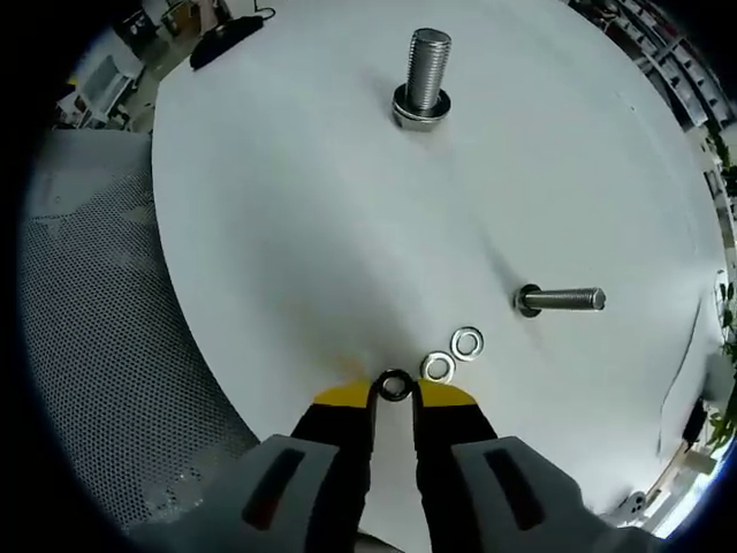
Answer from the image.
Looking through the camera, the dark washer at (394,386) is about five inches away.
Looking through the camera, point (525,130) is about five inches away.
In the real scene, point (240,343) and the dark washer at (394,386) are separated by four inches, point to point.
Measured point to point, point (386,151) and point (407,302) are four inches apart.
